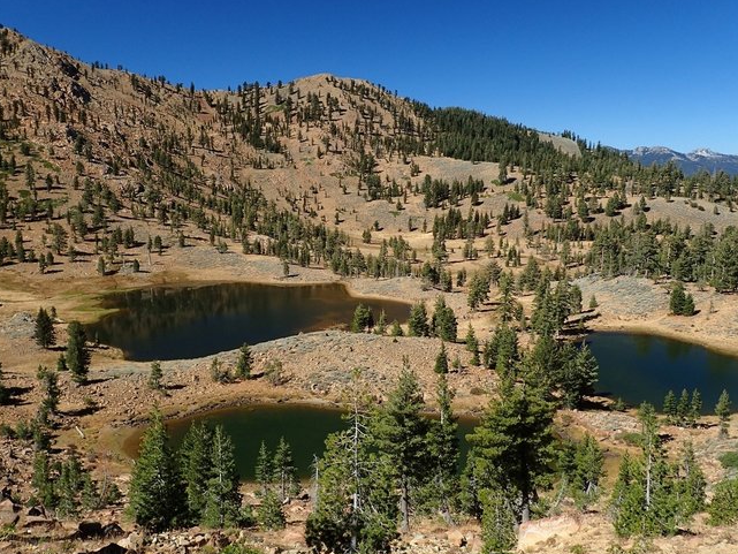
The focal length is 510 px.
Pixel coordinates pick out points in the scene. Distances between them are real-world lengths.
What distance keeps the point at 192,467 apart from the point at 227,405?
2869 centimetres

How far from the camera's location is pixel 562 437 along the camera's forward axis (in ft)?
211

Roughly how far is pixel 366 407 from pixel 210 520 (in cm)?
2316

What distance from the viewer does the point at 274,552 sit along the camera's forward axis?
27.1 metres

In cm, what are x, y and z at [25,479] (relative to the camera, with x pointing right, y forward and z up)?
(-3480, 5013, -2069)

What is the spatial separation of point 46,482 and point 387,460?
3753 centimetres

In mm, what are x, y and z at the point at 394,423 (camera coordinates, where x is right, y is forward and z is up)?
(1860, 37261, -10932)

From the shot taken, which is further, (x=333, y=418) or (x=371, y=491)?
(x=333, y=418)

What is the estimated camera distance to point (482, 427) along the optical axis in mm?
34174

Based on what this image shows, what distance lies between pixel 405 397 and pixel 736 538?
799 inches

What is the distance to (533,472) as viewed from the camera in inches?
1308

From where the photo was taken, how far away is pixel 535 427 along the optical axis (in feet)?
109

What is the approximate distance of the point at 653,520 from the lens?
26162 millimetres

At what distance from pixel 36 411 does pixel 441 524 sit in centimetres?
5768

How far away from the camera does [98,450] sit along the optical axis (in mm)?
59604

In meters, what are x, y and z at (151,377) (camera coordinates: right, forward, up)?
(-33.25, 76.68, -15.53)

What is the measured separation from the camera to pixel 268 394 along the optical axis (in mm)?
76473

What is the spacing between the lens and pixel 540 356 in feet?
251

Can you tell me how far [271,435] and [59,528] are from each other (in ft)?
141

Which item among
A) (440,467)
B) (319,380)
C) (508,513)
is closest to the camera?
(508,513)

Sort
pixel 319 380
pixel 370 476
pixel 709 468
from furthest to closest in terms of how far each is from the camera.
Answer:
1. pixel 319 380
2. pixel 709 468
3. pixel 370 476

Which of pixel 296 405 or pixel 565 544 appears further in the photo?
pixel 296 405

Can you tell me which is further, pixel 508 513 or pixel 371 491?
pixel 508 513
